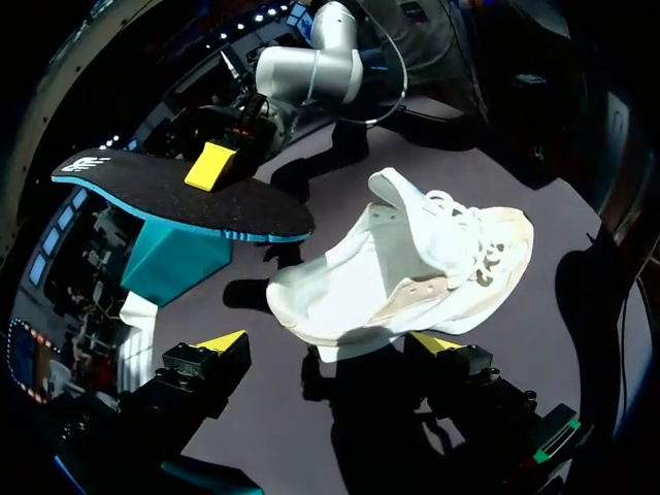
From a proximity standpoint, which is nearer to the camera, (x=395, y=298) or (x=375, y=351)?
(x=395, y=298)

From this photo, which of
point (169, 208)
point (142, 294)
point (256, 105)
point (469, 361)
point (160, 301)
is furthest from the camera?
point (160, 301)

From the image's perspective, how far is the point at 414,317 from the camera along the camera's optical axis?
163 millimetres

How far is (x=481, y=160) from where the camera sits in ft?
0.961

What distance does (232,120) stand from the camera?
0.599 feet

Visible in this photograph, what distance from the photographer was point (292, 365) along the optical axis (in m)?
0.248

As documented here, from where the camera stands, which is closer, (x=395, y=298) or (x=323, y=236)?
(x=395, y=298)

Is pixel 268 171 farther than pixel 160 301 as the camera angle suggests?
Yes

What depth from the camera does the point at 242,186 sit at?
0.487ft

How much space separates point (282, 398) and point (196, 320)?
25.7cm

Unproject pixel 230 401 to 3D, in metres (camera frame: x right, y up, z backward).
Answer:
(-0.145, -0.223, -0.246)

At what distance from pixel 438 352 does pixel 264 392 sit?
0.252 m

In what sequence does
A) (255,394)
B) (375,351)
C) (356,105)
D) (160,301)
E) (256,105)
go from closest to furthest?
(256,105) < (375,351) < (255,394) < (160,301) < (356,105)

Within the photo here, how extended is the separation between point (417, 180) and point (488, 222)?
18.6 cm

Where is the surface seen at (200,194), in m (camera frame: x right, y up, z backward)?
(-0.081, 0.037, -0.118)

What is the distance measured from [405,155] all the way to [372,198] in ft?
0.428

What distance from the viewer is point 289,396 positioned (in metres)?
0.225

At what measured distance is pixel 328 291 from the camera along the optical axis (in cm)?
20.1

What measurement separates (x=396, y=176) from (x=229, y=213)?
0.099 metres

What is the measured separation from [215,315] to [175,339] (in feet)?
0.483

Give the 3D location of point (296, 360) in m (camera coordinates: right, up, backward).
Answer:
(-0.040, -0.136, -0.250)

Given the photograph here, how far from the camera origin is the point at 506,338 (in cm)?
16.0

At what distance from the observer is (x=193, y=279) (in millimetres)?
413
